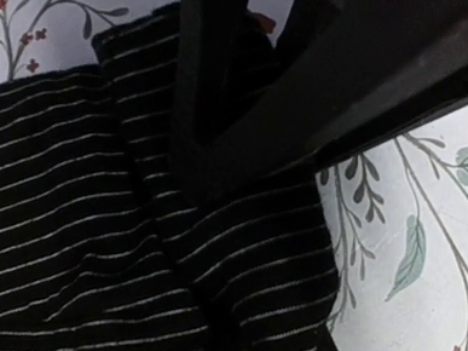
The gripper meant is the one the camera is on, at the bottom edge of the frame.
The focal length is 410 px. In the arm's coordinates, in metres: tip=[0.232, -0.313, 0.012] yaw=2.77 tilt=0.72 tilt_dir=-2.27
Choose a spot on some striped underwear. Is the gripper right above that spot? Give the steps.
Striped underwear: pixel (67, 291)
Spot straight below the gripper: (278, 335)
Offset right in the picture ≈ -0.054 m
Offset up in the picture ≈ 0.009 m
Picture right, in the arm's axes = (cos(yaw), sin(yaw)) = (cos(2.77), sin(2.77)) = (-0.932, 0.363)
Picture up, in the arm's axes = (-sin(yaw), cos(yaw)) = (-0.363, -0.932)
Move = offset right × picture right + offset up × picture up = -0.054 × (-0.932, 0.363) + 0.009 × (-0.363, -0.932) = (0.047, -0.028) m
Goal = tip + move = (0.232, -0.313) + (0.047, -0.028) = (0.279, -0.341) m
Distance to move = √(0.047² + (-0.028)²) = 0.055 m
Lined up (within 0.02 m)? 0.055 ≥ 0.02, so no
